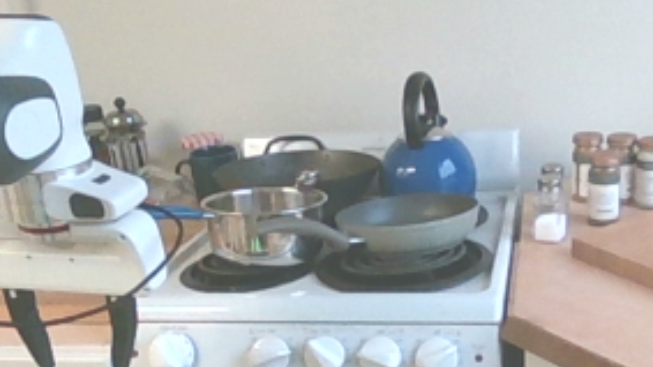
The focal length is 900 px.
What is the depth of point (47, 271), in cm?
85.5
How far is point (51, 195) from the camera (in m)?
0.794
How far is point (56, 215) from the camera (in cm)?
80.2
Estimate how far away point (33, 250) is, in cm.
85.0
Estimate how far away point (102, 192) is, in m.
0.802
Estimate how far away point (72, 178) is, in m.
0.806
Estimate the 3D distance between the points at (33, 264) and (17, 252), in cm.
1.9
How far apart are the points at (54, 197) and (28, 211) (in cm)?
2.8
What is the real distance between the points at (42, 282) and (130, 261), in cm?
10.4
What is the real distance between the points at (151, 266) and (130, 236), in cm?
3.8
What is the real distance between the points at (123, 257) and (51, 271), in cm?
8.1
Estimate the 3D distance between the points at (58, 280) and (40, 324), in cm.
7.6
